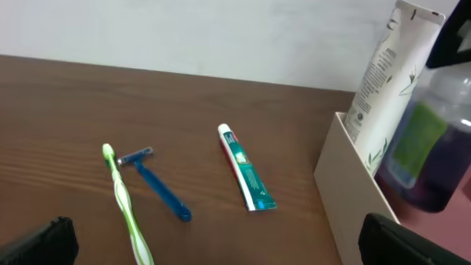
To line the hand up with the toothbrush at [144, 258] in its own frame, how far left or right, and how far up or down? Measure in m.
left: 0.055 metres and down: 0.140 metres
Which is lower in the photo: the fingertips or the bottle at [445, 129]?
the fingertips
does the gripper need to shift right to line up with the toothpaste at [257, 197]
yes
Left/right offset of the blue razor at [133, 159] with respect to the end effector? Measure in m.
left: 0.095 metres
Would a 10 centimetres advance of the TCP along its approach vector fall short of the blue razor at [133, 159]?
yes
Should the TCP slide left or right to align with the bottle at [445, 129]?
right
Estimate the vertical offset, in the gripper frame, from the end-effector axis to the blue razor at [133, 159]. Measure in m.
down: 0.129 metres
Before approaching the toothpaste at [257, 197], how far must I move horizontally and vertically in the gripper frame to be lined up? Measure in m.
right: 0.050 metres and down: 0.141 metres
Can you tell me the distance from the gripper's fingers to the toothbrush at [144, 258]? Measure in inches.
7.2 inches
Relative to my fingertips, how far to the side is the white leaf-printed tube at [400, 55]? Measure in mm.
right: 160 millimetres
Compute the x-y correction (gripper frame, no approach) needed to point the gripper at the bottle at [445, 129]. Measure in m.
right: 0.195 metres and down: 0.040 metres
